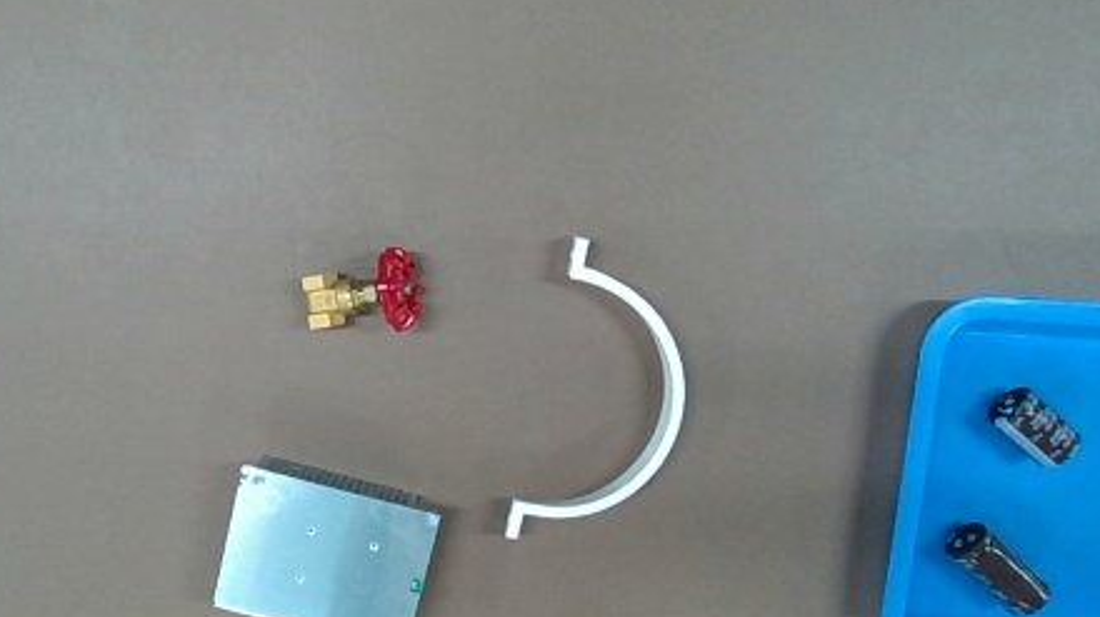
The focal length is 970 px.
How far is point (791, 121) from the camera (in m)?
0.604
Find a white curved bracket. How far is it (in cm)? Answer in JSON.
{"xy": [673, 385], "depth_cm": 61.2}
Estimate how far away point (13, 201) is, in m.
0.632
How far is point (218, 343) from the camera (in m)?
0.642
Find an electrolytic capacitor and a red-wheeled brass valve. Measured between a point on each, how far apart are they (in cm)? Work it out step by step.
Electrolytic capacitor: at (973, 545), depth ≈ 61.6 cm
Red-wheeled brass valve: at (336, 296), depth ≈ 60.9 cm
Difference in the image plane ≈ 43.7 cm
Depth difference = 61.6 - 60.9 = 0.7 cm
Straight-line distance = √(difference in the image plane² + depth difference²) = √(43.7² + 0.7²) = 43.7 cm
